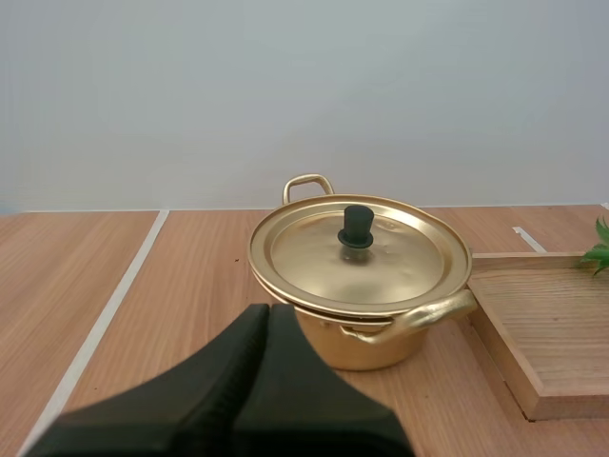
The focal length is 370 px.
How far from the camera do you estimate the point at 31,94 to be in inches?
15.83

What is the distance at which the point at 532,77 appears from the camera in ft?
1.405

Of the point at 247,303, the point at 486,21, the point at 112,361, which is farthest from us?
the point at 486,21

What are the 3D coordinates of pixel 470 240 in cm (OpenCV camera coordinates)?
(18.8, 1.5, 43.5)

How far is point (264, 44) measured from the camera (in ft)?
1.285

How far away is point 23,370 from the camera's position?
0.872 ft

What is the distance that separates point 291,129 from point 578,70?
34.2cm

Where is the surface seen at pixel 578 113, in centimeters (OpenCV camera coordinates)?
(33.2, -14.2, 45.5)

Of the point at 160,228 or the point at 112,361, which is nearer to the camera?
the point at 112,361

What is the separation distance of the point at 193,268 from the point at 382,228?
19.6cm

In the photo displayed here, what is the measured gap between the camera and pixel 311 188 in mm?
483

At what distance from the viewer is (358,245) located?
27.7 cm

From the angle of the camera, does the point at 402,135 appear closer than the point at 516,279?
No

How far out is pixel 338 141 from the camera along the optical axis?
45.3 centimetres

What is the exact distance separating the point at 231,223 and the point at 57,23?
27.0cm

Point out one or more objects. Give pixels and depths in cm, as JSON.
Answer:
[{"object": "pot", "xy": [376, 270], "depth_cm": 25.7}, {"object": "table", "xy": [182, 285], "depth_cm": 35.5}]

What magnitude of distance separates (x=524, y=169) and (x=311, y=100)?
30.0 cm

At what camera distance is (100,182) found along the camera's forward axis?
18.07 inches
